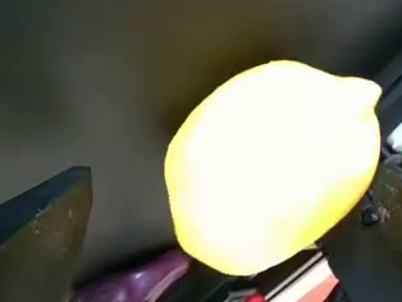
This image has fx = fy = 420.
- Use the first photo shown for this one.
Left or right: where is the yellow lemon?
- right
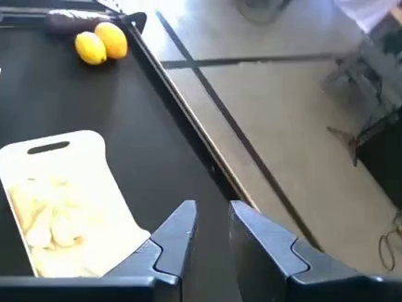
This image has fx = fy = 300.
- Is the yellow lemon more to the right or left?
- left
